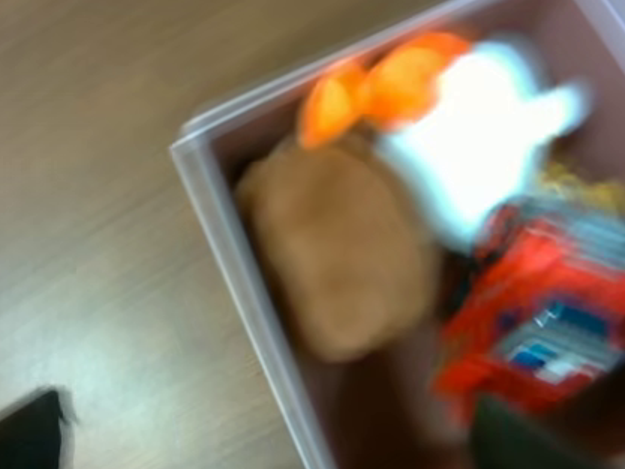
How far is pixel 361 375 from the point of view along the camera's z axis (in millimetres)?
279

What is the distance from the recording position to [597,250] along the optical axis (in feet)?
0.651

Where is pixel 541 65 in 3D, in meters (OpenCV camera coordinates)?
(0.119, -0.089, 0.266)

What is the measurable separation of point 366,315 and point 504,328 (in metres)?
0.058

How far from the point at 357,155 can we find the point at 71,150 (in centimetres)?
20.1

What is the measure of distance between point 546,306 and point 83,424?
0.263 metres

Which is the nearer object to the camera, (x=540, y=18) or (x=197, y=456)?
(x=540, y=18)

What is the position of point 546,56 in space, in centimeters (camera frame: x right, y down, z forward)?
(11.9, -9.1, 26.1)

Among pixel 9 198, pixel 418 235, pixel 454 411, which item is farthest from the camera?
pixel 9 198

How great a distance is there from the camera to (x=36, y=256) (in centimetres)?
30.1

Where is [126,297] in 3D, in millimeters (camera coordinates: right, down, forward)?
(-116, 39, 294)

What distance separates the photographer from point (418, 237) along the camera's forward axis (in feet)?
0.730

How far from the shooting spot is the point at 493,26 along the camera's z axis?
9.64 inches

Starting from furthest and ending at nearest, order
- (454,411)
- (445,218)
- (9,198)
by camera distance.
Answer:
1. (9,198)
2. (454,411)
3. (445,218)

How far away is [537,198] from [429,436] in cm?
14.1

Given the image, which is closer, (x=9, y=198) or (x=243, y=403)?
(x=243, y=403)

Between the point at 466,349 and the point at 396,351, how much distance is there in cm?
5.8

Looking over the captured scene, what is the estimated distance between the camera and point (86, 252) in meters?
0.299

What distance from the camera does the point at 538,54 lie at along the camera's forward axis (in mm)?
265

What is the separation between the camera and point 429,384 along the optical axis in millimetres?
277

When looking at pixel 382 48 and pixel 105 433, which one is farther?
pixel 105 433

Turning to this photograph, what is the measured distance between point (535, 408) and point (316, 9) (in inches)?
10.10

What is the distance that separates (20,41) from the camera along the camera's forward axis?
12.73 inches
